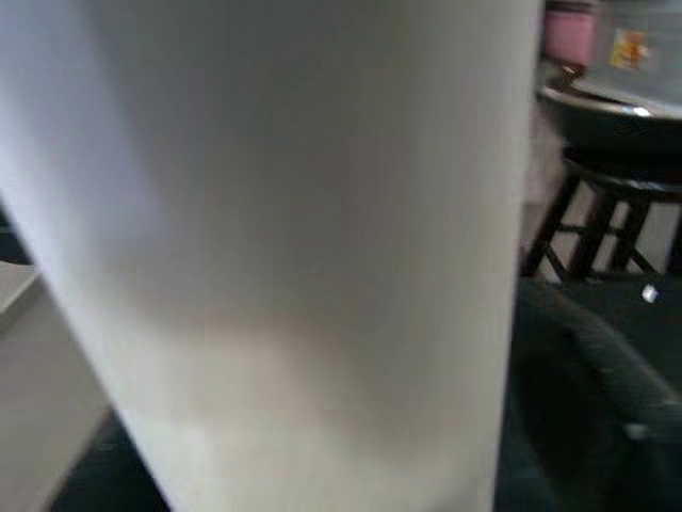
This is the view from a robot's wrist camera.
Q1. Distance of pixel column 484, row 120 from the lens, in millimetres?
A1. 44 millimetres.

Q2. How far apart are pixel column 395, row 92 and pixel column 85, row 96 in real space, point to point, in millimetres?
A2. 27 millimetres.

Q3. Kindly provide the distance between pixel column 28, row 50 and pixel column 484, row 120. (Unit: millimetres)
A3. 42 millimetres.

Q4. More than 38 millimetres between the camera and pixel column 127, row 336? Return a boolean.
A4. True

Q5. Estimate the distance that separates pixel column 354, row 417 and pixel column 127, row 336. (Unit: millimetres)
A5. 30 millimetres.

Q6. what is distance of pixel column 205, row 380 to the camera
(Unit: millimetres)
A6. 54 millimetres.

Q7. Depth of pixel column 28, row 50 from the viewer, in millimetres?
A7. 37 millimetres.

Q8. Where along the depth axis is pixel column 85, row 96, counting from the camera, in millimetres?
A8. 38 millimetres.

